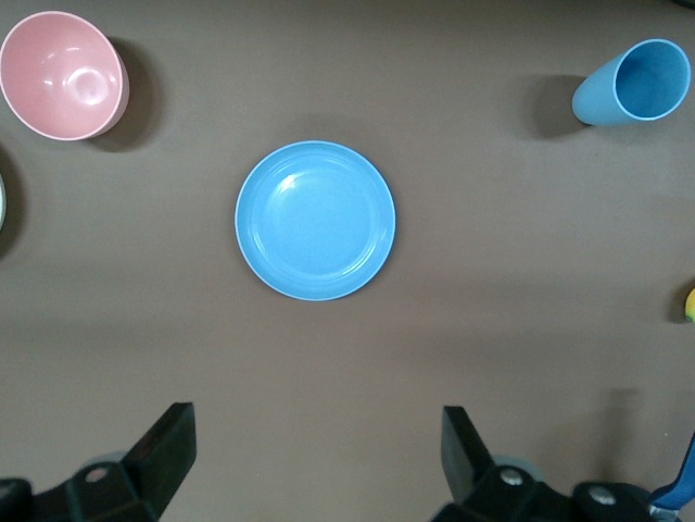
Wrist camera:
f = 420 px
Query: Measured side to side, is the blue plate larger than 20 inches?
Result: Nope.
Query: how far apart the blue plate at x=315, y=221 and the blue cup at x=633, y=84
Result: Around 16.2 inches.
